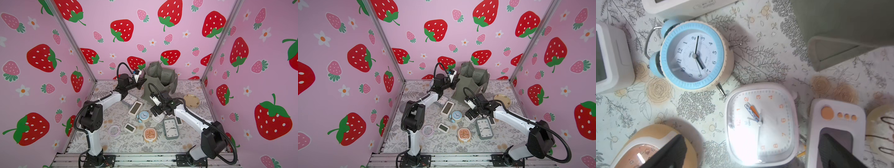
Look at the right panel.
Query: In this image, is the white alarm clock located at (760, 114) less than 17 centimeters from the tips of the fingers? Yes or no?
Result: Yes
